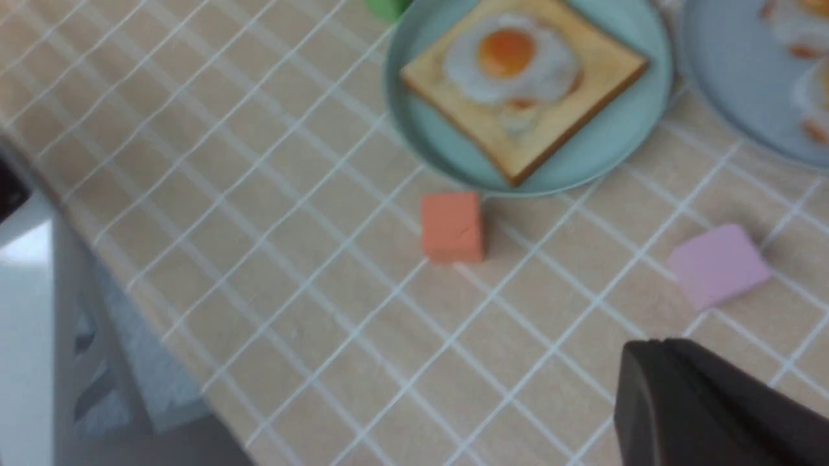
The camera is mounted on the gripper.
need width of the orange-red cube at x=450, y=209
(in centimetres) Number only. 3.5
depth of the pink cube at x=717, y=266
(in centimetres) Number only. 31.4
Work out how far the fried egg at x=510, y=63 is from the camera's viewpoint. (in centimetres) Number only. 38.7
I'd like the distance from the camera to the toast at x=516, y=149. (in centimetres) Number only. 37.3
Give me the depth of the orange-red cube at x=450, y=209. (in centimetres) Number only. 35.1
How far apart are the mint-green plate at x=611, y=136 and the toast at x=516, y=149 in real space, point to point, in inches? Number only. 2.5
